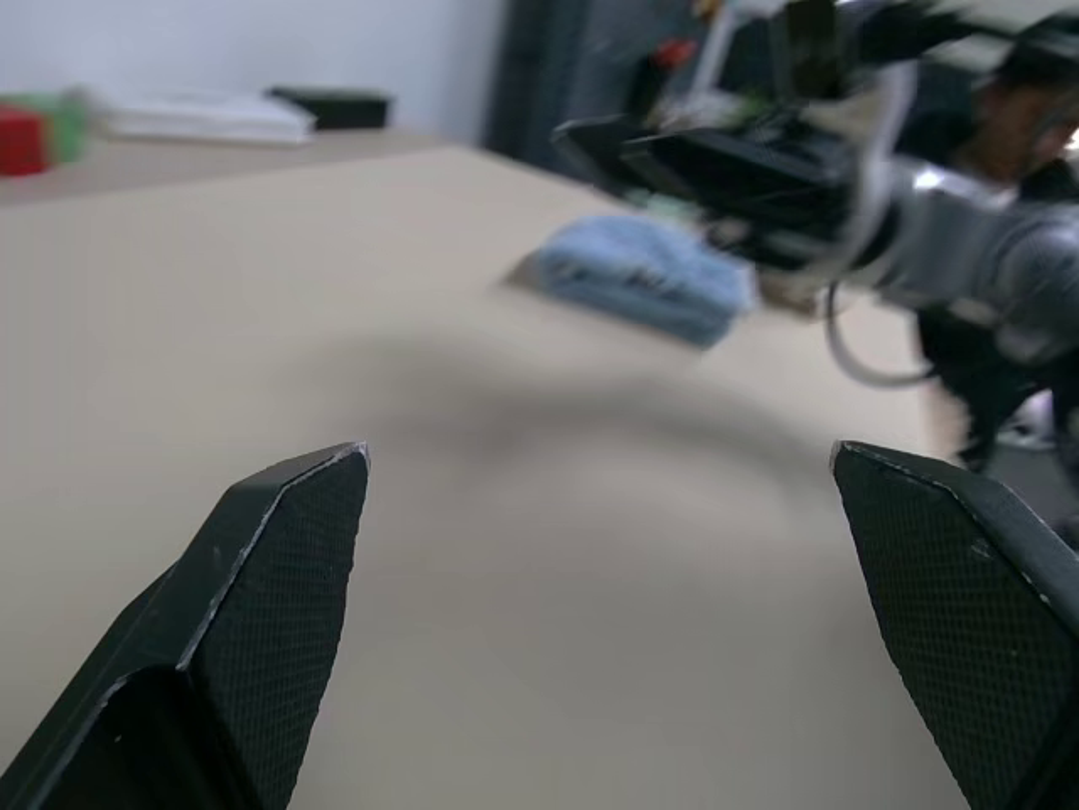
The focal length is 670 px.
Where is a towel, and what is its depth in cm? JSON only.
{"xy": [634, 269], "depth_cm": 48.5}
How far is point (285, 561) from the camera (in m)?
0.073
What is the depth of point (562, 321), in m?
0.460
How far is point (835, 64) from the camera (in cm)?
25.1
